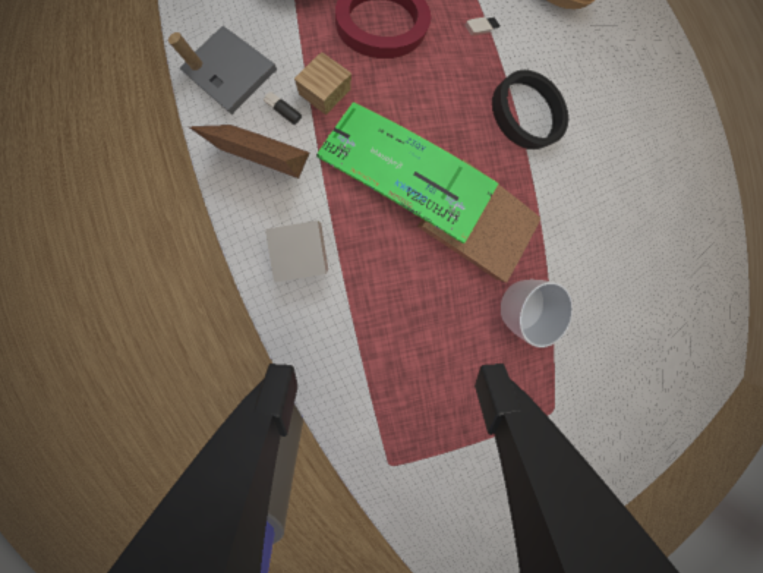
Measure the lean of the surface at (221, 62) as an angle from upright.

Approximately 90°.

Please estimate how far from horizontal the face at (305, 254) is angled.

Approximately 0°.

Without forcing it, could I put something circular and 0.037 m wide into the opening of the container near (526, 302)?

Yep.

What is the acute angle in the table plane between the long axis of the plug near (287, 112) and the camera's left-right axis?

Approximately 40°.

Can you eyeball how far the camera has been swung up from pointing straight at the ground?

Approximately 11°.

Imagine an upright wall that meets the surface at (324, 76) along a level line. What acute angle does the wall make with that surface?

Approximately 90°.

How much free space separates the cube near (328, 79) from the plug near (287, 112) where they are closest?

Approximately 0.016 m.

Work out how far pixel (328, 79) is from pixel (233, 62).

Approximately 0.117 m.

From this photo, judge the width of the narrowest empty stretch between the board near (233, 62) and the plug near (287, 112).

Approximately 0.019 m.

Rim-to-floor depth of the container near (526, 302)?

Approximately 0.050 m.

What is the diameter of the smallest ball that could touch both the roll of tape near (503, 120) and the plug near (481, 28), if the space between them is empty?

Approximately 0.066 m.

